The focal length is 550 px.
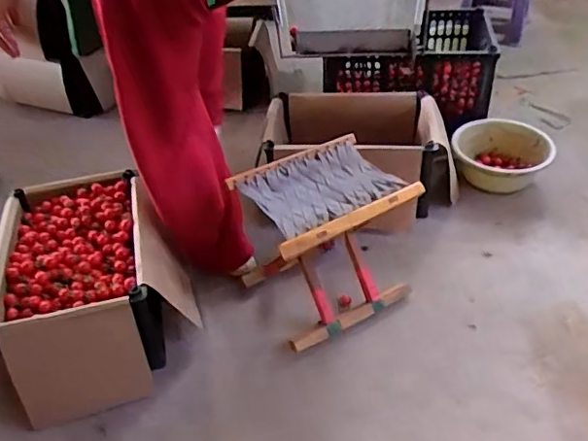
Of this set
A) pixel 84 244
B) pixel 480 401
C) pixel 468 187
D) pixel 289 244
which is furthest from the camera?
pixel 468 187

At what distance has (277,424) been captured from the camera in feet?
3.372

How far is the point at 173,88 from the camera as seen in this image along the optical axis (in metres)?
1.016

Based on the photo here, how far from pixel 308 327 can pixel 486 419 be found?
37.4cm

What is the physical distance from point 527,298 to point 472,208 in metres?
0.310

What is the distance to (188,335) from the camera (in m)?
1.137

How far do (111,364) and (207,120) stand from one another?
51.1 cm

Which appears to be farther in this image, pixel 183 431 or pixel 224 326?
pixel 224 326

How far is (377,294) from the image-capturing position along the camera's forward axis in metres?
1.171

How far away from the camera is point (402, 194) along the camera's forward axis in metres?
1.013

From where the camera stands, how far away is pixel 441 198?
1.431 metres

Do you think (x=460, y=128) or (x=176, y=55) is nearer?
(x=176, y=55)

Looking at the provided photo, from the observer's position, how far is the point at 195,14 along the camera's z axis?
3.018 ft

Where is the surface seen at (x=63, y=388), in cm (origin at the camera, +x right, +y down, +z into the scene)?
(-41.3, 30.0, 98.8)

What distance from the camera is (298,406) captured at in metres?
1.046

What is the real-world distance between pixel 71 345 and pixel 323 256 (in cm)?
60.1

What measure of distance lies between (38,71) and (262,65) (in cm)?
72.5

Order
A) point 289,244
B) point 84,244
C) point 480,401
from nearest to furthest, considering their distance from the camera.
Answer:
1. point 289,244
2. point 480,401
3. point 84,244

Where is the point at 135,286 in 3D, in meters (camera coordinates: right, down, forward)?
(-0.287, 0.119, 0.999)

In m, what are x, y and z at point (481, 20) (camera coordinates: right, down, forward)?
(0.576, -0.613, 1.693)

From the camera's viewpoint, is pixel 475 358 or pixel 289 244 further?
pixel 475 358

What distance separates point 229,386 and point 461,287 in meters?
0.543

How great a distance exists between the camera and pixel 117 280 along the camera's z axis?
3.385 ft
